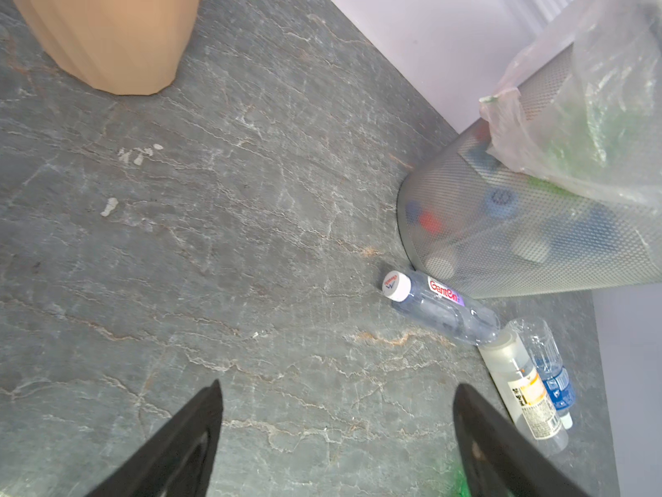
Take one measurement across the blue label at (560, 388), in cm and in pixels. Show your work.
True size ~ 4.8 cm
Opposite edges: (555, 376), (569, 406)
Size in the image = sqrt((569 - 555)**2 + (406 - 376)**2) = 33 px
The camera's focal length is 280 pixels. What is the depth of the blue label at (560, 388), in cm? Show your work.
Distance = focal length * true size / size in the image = 280 * 4.8 / 33 = 40.7 cm
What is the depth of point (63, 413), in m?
0.189
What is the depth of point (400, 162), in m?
0.458
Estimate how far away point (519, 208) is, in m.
0.275
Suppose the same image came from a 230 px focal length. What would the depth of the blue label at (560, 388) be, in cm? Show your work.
Distance = focal length * true size / size in the image = 230 * 4.8 / 33 = 33.5 cm
